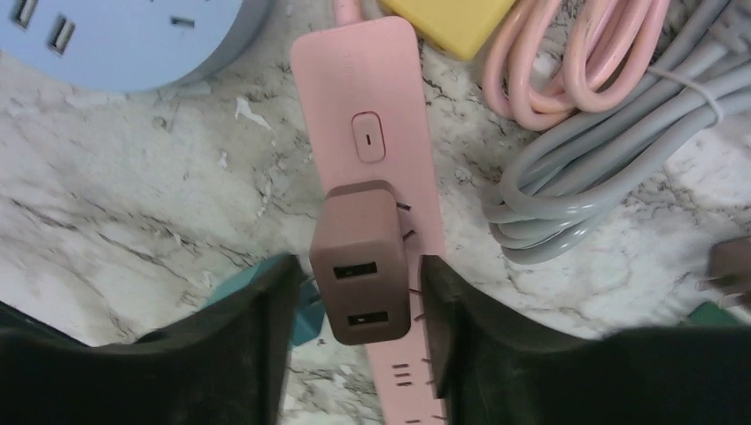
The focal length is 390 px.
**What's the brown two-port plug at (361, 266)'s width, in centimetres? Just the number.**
2.7

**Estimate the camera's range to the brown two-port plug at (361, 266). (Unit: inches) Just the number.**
4.3

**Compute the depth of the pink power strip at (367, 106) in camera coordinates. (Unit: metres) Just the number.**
0.135

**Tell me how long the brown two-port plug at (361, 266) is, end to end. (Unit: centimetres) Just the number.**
5.6

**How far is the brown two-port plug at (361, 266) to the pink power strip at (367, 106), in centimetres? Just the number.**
5.9

